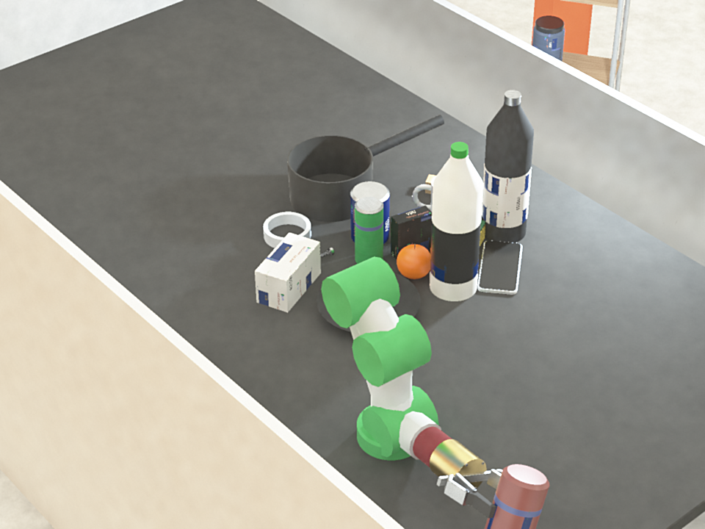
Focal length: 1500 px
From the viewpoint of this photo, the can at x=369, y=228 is 9 feet away.
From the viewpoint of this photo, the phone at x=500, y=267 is 9 feet away.
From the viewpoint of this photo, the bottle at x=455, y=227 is 9 feet away.
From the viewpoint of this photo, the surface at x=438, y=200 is 9 feet away.
